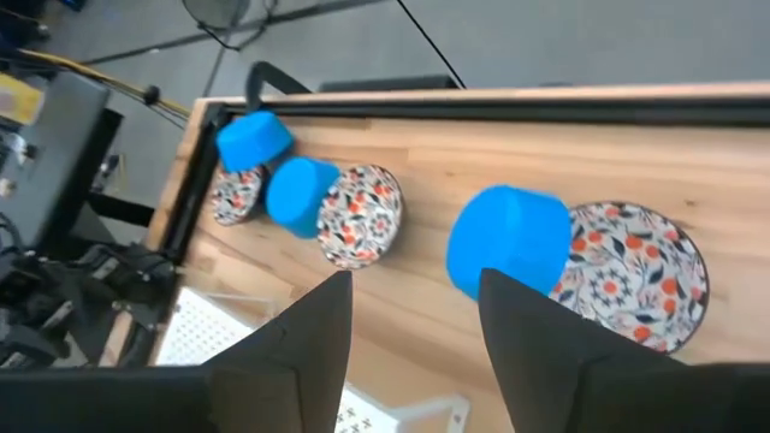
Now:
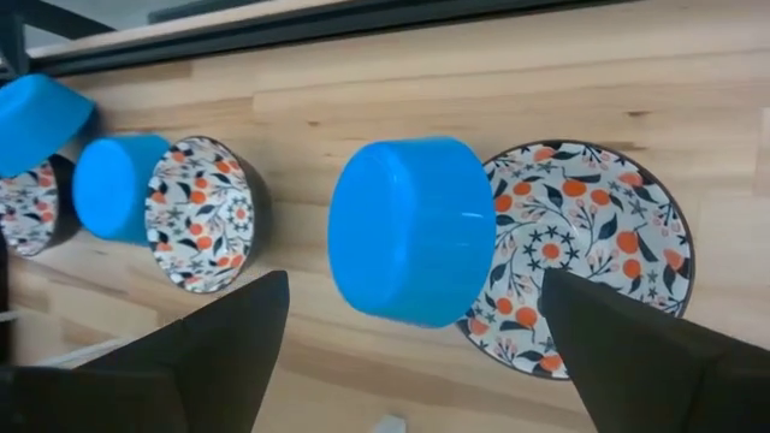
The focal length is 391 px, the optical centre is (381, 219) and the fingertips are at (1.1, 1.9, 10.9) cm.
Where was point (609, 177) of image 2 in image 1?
[658, 235]
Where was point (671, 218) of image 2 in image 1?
[696, 264]
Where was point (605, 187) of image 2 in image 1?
[656, 243]
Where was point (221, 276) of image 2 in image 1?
[359, 262]
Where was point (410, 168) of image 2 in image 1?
[519, 202]
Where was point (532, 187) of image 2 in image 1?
[602, 237]
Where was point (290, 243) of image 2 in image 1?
[412, 254]
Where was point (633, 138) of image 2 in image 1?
[686, 219]
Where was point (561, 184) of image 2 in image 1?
[624, 238]
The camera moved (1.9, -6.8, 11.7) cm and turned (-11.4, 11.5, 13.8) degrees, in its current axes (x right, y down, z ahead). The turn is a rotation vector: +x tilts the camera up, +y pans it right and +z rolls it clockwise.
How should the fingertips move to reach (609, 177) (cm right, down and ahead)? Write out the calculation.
Same point in image 1: (658, 235)
Lens distortion: small
Without the rotation = (658, 235) rotated by (11.4, -11.5, -13.8) degrees = (547, 107)
Shift in y = 107 - 177 = -70 px
Pixels from centre = 107 - 219 = -112 px
Depth = (focal length × move down - pixels from centre × move ahead) / shift = (391 × (-6.8) - (-112) × 11.7) / (-70) = (-2658.8 - (-1310.4)) / (-70) = -1348.4 / (-70) = 19.3 cm
Right of the camera = (x - centre x) × depth / focal length = (609 - 381) × 19.3 / 391 = 11.3 cm
Down from the camera = (y - centre y) × depth / focal length = (177 - 219) × 19.3 / 391 = -2.1 cm
Offset = (right, down, depth) - fingertips = (11.3, -2.1, 19.3) - (1.1, 1.9, 10.9) = (10.2, -4.0, 8.4) cm
Between the fingers? no
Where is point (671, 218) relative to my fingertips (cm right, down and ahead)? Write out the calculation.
Same point in image 1: (696, 264)
Lens distortion: small
Without the rotation = (696, 264) rotated by (11.4, -11.5, -13.8) degrees = (580, 126)
Shift in y = 126 - 218 = -92 px
Pixels from centre = 126 - 219 = -93 px
Depth = (focal length × move down - pixels from centre × move ahead) / shift = (391 × (-6.8) - (-93) × 11.7) / (-92) = (-2658.8 - (-1088.1)) / (-92) = -1570.7 / (-92) = 17.1 cm
Right of the camera ≈ 12.9 cm
Down from the camera ≈ 0.0 cm
Offset = (right, down, depth) - fingertips = (12.9, 0.0, 17.1) - (1.1, 1.9, 10.9) = (11.8, -1.9, 6.2) cm
Between the fingers? no
